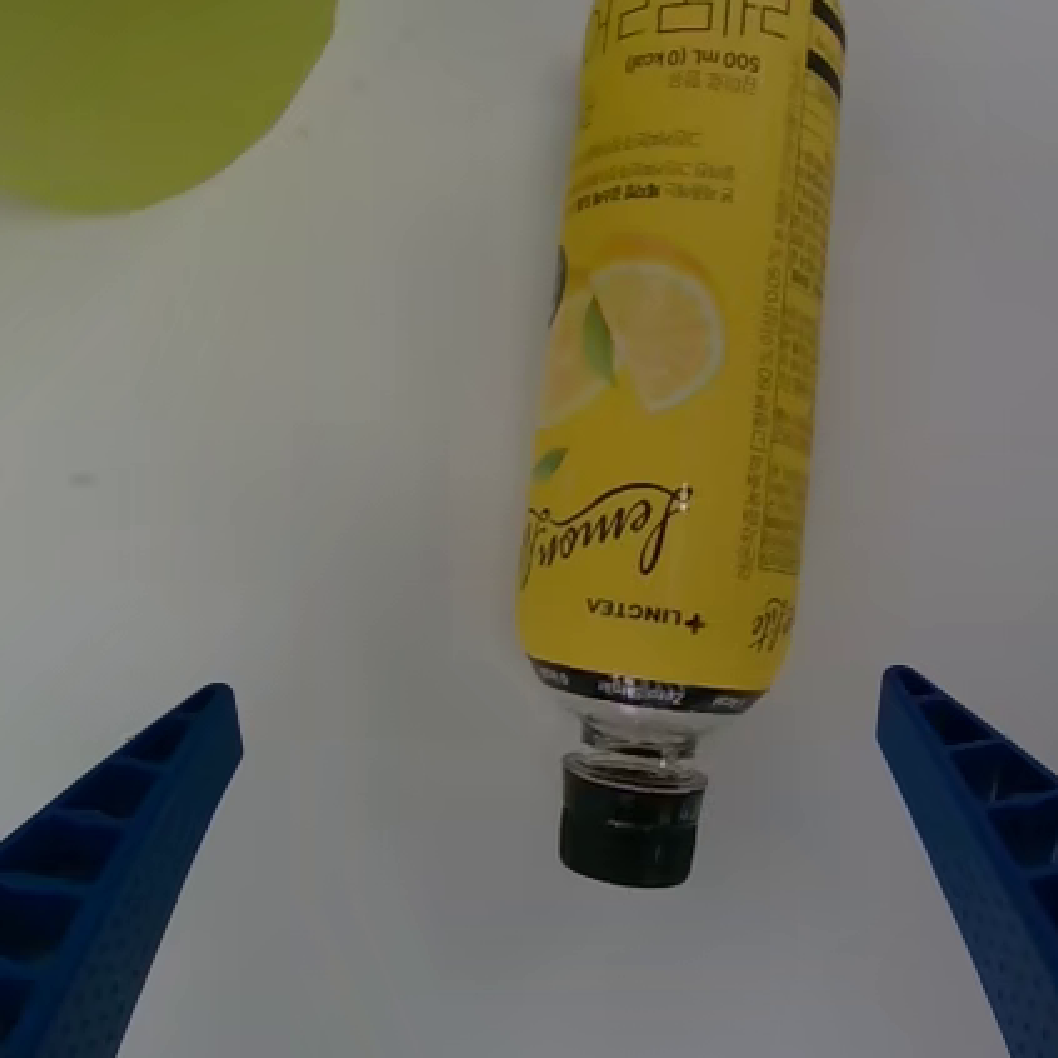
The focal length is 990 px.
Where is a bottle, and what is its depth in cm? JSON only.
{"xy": [664, 529], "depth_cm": 19.7}
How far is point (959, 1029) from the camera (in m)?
0.225
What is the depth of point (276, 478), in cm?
28.3
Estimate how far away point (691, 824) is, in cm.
21.3
